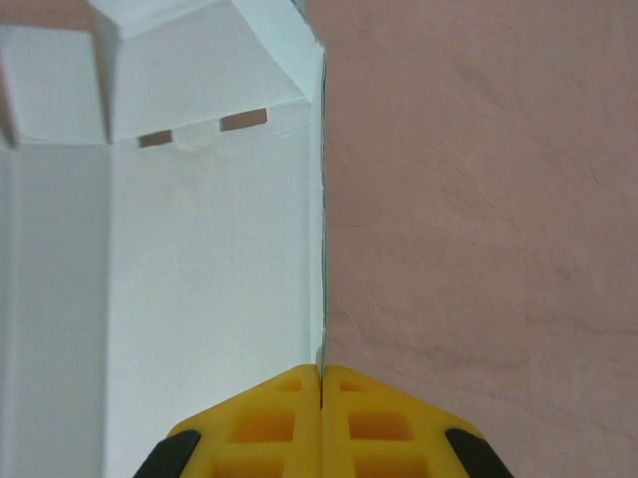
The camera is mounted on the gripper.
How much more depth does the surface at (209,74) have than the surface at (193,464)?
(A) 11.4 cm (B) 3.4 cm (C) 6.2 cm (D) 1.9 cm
(A)

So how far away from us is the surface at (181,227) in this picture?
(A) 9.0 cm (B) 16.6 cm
(B)

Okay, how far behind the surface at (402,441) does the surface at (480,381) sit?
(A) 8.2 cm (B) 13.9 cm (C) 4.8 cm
(B)

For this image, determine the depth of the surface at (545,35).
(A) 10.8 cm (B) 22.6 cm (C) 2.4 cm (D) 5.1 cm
(B)

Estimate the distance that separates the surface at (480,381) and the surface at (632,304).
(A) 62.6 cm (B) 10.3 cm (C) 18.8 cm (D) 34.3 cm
(B)

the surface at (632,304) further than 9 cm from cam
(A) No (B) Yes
(B)

